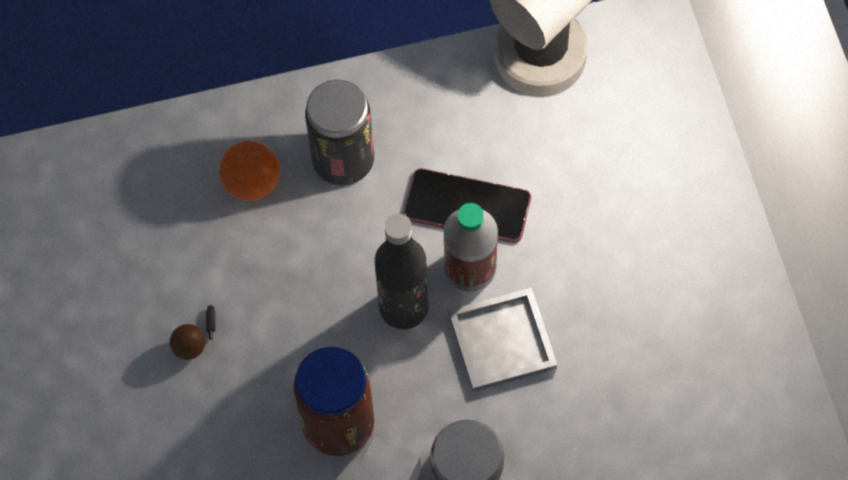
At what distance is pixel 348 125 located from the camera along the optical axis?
2353mm

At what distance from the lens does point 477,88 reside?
2532mm

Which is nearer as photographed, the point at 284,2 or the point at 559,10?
the point at 559,10

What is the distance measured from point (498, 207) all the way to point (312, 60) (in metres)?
0.897

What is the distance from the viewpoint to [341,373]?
2217 mm

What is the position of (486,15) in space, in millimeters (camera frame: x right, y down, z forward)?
(103, -371, 3297)

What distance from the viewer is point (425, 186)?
2.466 m

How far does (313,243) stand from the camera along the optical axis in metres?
2.446

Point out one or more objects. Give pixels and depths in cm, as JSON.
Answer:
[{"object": "phone", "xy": [455, 191], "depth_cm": 246.3}, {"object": "bottle", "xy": [401, 275], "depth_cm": 226.1}]

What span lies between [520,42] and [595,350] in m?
0.387

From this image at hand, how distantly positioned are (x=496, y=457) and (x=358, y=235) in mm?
342

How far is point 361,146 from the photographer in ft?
7.874

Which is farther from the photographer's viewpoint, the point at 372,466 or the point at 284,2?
the point at 284,2

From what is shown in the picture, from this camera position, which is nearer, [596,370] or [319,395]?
[319,395]

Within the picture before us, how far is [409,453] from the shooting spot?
2.271m

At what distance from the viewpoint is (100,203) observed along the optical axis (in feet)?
8.118

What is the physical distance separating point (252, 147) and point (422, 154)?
21.7 centimetres

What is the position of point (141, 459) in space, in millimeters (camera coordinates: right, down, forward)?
(-331, 257, 2335)
